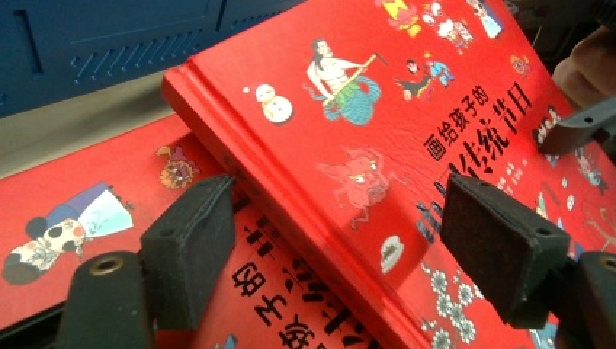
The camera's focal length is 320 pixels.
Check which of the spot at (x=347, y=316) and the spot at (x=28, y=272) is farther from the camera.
The spot at (x=347, y=316).

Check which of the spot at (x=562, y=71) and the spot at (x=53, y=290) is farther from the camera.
The spot at (x=562, y=71).

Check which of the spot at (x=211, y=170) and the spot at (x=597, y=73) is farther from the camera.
The spot at (x=597, y=73).

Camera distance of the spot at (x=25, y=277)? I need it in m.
0.078 meters.

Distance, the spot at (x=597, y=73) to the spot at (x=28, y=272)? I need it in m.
0.280 meters.

